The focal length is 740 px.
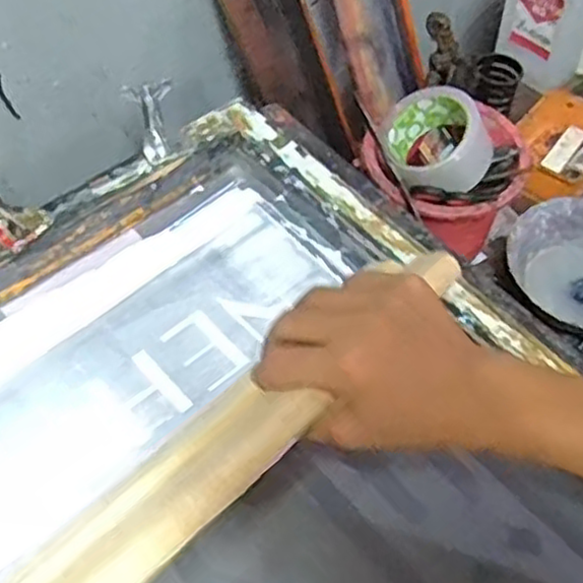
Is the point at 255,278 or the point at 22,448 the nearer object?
the point at 22,448

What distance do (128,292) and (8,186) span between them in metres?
0.207

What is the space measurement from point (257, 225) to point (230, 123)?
84mm

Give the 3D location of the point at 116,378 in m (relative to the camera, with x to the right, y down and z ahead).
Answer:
(-0.117, 0.059, 0.520)

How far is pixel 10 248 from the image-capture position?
1.728ft

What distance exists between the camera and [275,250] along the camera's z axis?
577 mm

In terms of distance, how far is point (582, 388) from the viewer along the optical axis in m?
0.377

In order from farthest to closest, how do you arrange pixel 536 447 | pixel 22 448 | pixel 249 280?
pixel 249 280 → pixel 22 448 → pixel 536 447

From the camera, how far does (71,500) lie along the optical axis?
48.3cm

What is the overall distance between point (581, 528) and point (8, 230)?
42.7cm

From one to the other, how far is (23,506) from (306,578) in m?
0.182

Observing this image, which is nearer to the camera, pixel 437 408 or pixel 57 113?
pixel 437 408

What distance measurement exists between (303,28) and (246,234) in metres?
0.246

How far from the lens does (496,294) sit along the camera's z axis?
560 mm

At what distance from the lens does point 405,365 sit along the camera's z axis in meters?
0.366

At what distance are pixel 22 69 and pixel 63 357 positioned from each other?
0.246m

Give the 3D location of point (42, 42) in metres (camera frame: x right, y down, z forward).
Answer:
(-0.195, -0.197, 0.615)

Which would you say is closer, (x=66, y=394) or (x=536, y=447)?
(x=536, y=447)

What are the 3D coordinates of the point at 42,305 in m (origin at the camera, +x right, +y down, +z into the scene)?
(-0.175, 0.010, 0.552)

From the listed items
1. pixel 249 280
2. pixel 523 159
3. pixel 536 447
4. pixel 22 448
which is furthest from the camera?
pixel 523 159

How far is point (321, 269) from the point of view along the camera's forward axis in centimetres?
56.5

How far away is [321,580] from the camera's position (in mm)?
440

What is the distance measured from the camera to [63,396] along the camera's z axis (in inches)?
20.42
